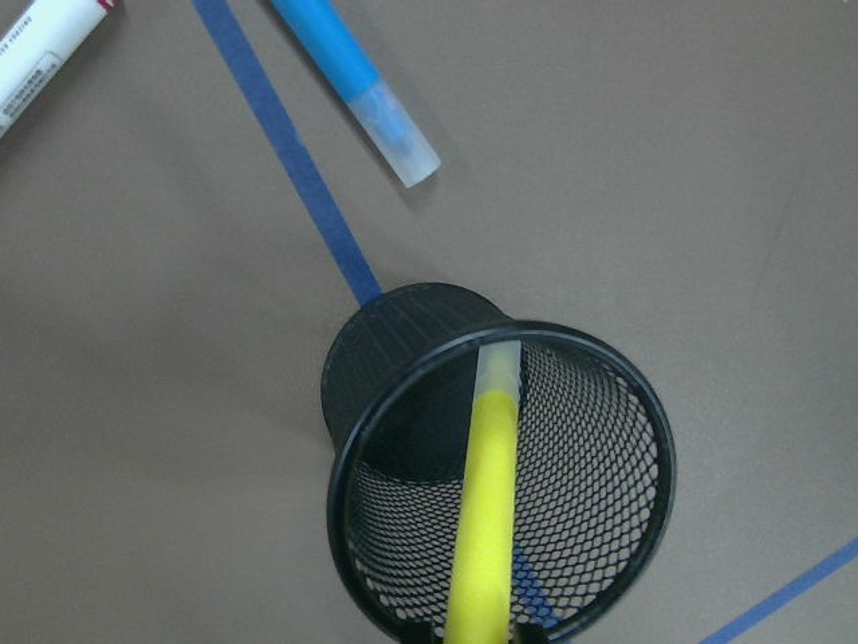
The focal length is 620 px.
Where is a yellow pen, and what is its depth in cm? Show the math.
Position in the image: (485, 509)
Edge pixels: (462, 492), (514, 494)
Apparent size = √((514 - 462)² + (494 - 492)²) = 52 px
Real size ≈ 1.4 cm
Distance from the camera = focal length × real size / apparent size = 620 × 1.4 / 52 = 16.7 cm
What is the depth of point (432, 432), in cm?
24.3
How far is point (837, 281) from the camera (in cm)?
27.5
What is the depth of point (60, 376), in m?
0.214
